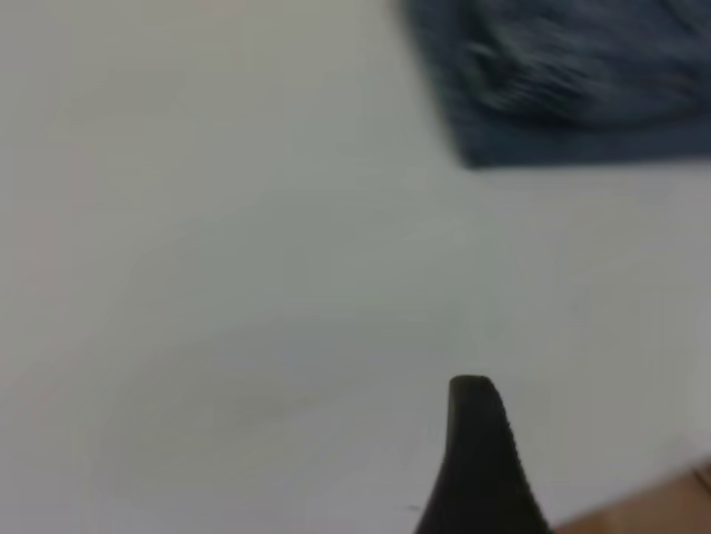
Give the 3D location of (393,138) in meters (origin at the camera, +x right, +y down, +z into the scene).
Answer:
(0.022, -0.103, 0.510)

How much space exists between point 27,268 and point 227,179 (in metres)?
0.146

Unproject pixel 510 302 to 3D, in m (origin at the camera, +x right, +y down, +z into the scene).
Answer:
(0.096, 0.017, 0.447)

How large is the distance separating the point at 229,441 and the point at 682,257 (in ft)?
1.048

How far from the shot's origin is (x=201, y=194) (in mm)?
487

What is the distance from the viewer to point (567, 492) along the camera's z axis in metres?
0.389

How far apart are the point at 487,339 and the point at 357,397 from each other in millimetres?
91

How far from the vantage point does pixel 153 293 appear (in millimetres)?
451

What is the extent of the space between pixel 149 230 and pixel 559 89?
319mm

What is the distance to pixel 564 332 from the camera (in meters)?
0.436

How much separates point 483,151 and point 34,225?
320 mm

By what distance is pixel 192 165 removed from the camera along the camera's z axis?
0.499m

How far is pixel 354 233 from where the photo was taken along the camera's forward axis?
472 mm

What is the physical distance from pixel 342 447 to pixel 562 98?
0.307 m

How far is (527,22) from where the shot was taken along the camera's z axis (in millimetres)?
549

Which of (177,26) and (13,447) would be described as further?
(177,26)

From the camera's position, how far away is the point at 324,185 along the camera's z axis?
0.491 metres

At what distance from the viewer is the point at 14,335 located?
436 millimetres

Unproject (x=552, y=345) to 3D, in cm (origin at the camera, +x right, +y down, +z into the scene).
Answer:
(11.9, 4.4, 43.2)

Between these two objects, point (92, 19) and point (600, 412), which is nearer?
point (600, 412)
